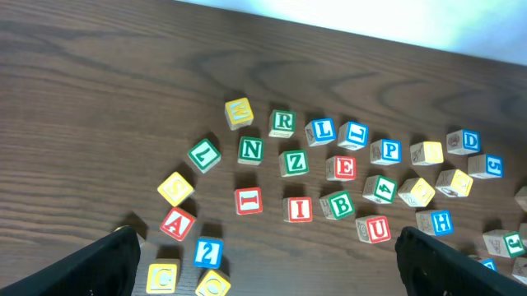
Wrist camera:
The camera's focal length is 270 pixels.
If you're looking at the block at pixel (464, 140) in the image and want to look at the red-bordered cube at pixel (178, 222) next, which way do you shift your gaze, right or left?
left
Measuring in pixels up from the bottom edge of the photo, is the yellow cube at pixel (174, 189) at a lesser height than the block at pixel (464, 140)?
yes
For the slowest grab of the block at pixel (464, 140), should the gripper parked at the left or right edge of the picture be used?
left
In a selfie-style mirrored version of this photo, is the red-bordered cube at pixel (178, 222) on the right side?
yes
